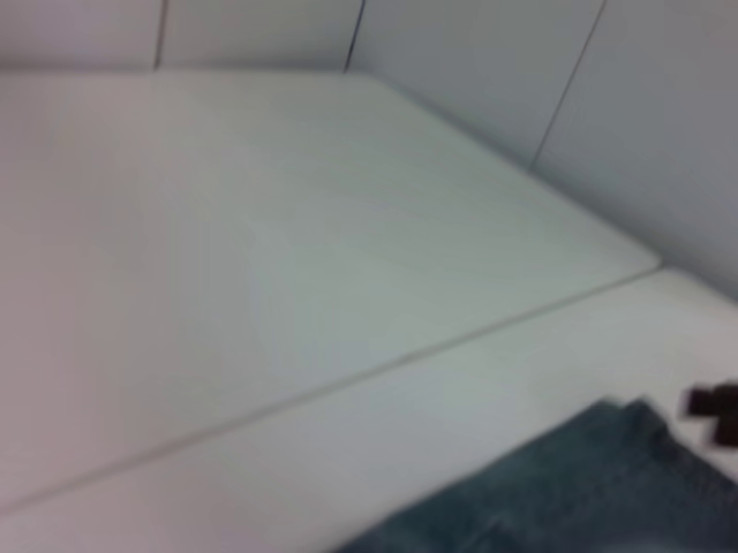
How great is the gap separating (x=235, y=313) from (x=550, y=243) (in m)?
0.393

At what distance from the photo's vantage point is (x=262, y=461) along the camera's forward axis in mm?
414

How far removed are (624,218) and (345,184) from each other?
385mm

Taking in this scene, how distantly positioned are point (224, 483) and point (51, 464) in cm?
9.1

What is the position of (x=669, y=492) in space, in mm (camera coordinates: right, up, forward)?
(209, -145, 480)

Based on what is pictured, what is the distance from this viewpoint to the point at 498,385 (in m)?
0.536

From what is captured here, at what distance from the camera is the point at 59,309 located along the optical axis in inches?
18.55

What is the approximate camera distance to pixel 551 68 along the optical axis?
914 mm

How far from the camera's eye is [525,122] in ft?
3.149

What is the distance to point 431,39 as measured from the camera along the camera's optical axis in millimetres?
1020

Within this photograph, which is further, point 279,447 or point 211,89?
point 211,89

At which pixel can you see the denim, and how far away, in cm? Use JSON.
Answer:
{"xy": [554, 495], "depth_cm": 44.8}

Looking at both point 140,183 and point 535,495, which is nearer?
point 535,495

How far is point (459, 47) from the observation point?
3.267ft

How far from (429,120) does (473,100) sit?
7.1cm

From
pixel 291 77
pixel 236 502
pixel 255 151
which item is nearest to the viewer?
pixel 236 502

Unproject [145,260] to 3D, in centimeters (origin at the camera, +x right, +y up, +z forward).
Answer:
(-16.4, 1.4, 54.0)

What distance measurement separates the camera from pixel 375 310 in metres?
0.570
